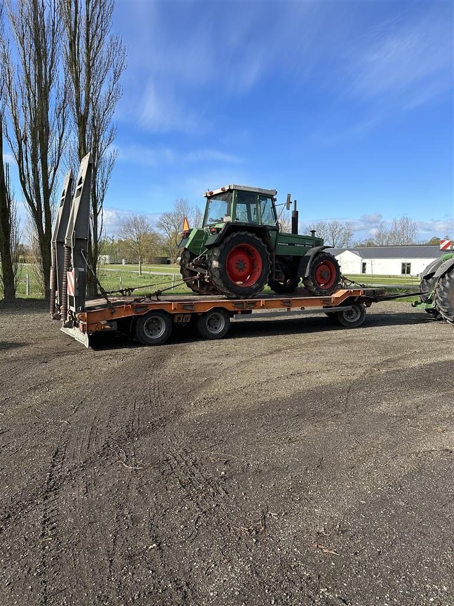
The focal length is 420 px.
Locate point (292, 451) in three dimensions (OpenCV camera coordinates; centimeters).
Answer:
(57, 129, 366)

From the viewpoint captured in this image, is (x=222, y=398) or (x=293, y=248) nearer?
(x=222, y=398)

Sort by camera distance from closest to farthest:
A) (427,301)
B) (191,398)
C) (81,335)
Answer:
1. (191,398)
2. (81,335)
3. (427,301)

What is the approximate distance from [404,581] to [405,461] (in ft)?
4.70

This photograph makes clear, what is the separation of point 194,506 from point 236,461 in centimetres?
67

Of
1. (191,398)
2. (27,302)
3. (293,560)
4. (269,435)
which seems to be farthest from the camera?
(27,302)

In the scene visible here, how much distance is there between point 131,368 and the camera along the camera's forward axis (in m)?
6.35

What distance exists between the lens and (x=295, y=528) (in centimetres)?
263

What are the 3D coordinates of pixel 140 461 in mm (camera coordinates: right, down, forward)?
(-715, 1311, 3471)

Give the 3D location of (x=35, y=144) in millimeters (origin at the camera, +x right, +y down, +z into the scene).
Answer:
(-7098, -5851, 15547)

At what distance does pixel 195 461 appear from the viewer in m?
3.48

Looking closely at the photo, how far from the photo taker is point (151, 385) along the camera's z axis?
549 cm

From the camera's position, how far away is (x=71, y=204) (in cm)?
839

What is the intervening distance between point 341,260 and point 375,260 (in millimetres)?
5761

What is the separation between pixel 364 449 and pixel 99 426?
99.3 inches

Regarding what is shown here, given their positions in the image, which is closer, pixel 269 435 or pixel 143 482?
pixel 143 482

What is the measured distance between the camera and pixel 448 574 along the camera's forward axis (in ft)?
7.41

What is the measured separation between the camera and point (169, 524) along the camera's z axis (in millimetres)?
2674

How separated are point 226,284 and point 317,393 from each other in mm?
4025

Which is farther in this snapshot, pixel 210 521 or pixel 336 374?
pixel 336 374

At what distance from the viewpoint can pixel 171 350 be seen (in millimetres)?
7582

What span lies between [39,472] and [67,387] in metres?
2.17

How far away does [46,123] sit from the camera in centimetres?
1557
